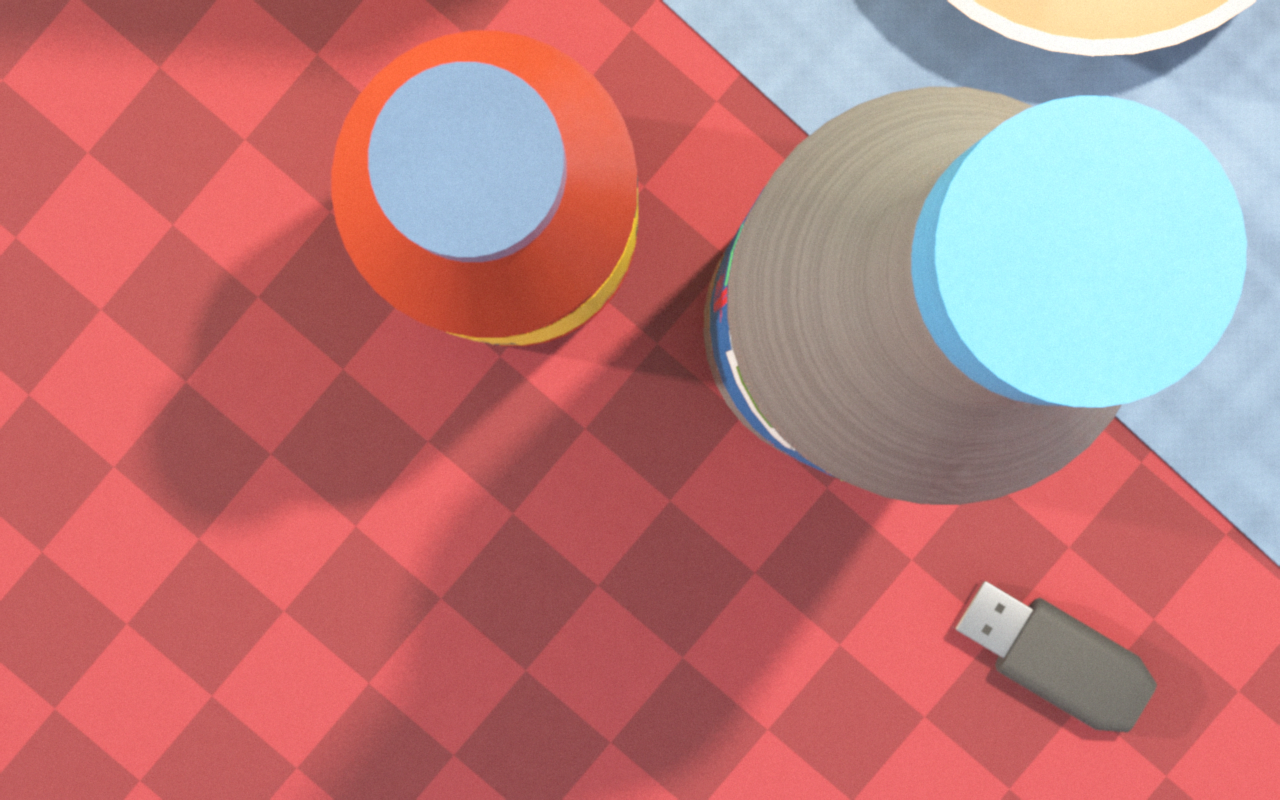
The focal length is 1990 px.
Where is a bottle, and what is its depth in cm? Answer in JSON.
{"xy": [971, 287], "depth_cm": 19.2}
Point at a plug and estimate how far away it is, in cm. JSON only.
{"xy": [1059, 658], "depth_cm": 41.5}
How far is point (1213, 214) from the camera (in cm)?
19.2
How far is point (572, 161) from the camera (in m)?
0.323
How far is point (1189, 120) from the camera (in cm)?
42.2
